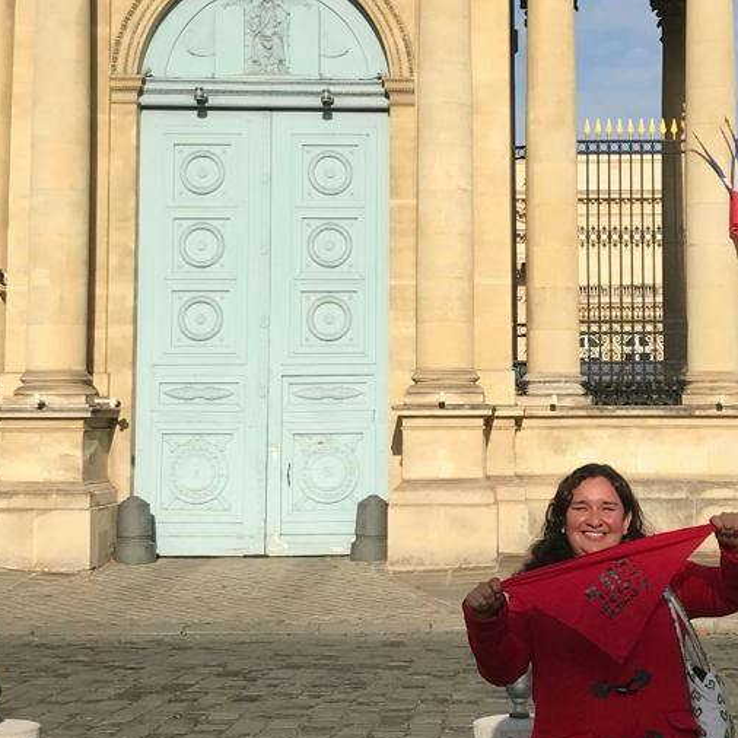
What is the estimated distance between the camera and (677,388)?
66.5ft

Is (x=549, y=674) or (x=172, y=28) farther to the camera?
(x=172, y=28)

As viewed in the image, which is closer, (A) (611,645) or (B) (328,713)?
(A) (611,645)

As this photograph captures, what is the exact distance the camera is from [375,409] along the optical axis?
19485 mm

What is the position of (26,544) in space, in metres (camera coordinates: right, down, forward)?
(-3.93, 2.02, 17.80)

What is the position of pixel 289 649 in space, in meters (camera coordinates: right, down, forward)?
(-0.68, 2.44, 13.23)

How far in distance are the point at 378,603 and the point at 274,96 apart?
755cm

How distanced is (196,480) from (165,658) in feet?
22.5

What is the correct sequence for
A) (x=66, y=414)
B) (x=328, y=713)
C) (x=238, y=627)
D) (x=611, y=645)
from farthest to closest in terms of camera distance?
(x=66, y=414) > (x=238, y=627) > (x=328, y=713) > (x=611, y=645)

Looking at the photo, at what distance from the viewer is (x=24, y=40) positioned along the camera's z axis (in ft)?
65.3

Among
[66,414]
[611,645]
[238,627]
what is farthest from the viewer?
[66,414]

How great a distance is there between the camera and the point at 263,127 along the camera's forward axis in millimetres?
19930

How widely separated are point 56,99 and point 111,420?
13.3 ft

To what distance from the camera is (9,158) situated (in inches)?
805

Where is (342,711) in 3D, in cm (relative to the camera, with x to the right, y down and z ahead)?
(-17, 228, 1015)

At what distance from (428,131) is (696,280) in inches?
167

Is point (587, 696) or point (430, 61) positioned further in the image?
point (430, 61)

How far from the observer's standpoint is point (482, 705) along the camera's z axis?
10.2 meters

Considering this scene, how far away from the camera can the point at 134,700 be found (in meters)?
10.7

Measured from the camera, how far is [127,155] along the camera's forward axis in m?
19.9

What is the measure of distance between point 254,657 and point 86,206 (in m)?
8.05

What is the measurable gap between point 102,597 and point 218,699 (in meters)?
5.83

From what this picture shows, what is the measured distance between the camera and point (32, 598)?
16117 millimetres
